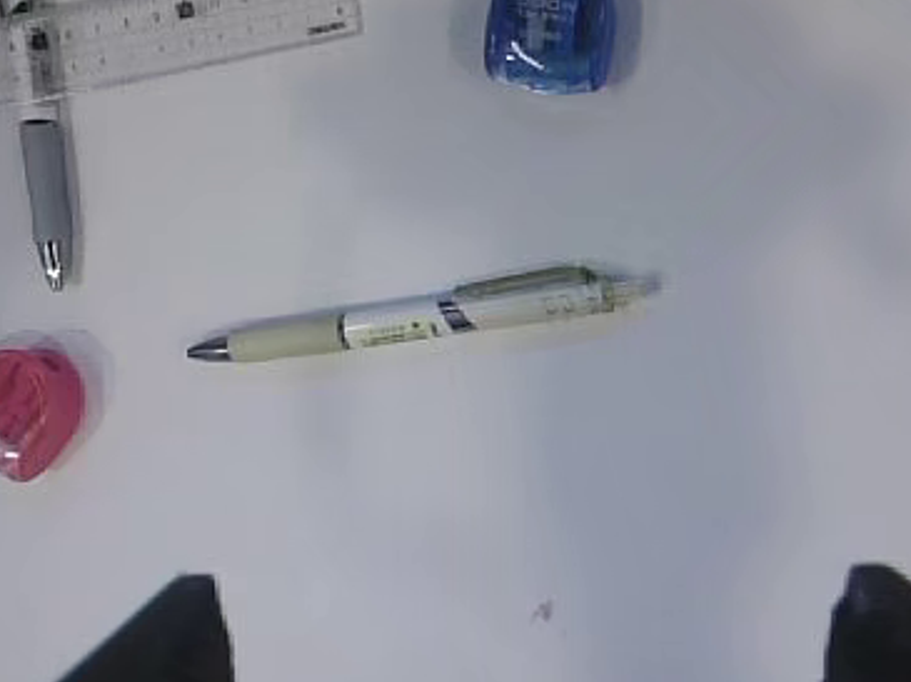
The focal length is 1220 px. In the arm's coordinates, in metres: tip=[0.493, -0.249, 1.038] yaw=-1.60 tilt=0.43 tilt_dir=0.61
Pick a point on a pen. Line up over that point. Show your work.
Pen: pixel (562, 293)
Going straight down, the gripper lands at: (722, 362)
Error right in the picture ≈ -0.046 m
Error up in the picture ≈ 0.021 m
Picture right, in the arm's axes = (cos(yaw), sin(yaw)) = (cos(-1.60), sin(-1.60)) = (-0.029, -1.000)
Picture up, in the arm's axes = (-sin(yaw), cos(yaw)) = (1.000, -0.029)
Move = error right * picture right + error up * picture up = -0.046 * (-0.029, -1.000) + 0.021 * (1.000, -0.029) = (0.022, 0.045) m
Goal = tip + move = (0.493, -0.249) + (0.022, 0.045) = (0.515, -0.204) m
Distance to move = sqrt(0.022^2 + 0.045^2) = 0.050 m
Lined up before the move (within 0.02 m)? 0.050 >= 0.02, so no
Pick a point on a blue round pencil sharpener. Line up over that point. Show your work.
Blue round pencil sharpener: pixel (552, 13)
Going straight down, the gripper lands at: (722, 362)
Error right in the picture ≈ -0.048 m
Error up in the picture ≈ 0.102 m
Picture right, in the arm's axes = (cos(yaw), sin(yaw)) = (cos(-1.60), sin(-1.60)) = (-0.029, -1.000)
Picture up, in the arm's axes = (-sin(yaw), cos(yaw)) = (1.000, -0.029)
Move = error right * picture right + error up * picture up = -0.048 * (-0.029, -1.000) + 0.102 * (1.000, -0.029) = (0.103, 0.045) m
Goal = tip + move = (0.493, -0.249) + (0.103, 0.045) = (0.596, -0.204) m
Distance to move = sqrt(0.103^2 + 0.045^2) = 0.112 m
Lined up before the move (within 0.02 m)? 0.112 >= 0.02, so no
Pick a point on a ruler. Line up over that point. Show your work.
Ruler: pixel (290, 1)
Going straight down, the gripper lands at: (722, 362)
Error right in the picture ≈ -0.138 m
Error up in the picture ≈ 0.113 m
Picture right, in the arm's axes = (cos(yaw), sin(yaw)) = (cos(-1.60), sin(-1.60)) = (-0.029, -1.000)
Picture up, in the arm's axes = (-sin(yaw), cos(yaw)) = (1.000, -0.029)
Move = error right * picture right + error up * picture up = -0.138 * (-0.029, -1.000) + 0.113 * (1.000, -0.029) = (0.117, 0.135) m
Goal = tip + move = (0.493, -0.249) + (0.117, 0.135) = (0.610, -0.114) m
Distance to move = sqrt(0.117^2 + 0.135^2) = 0.179 m
Lined up before the move (within 0.02 m)? 0.179 >= 0.02, so no
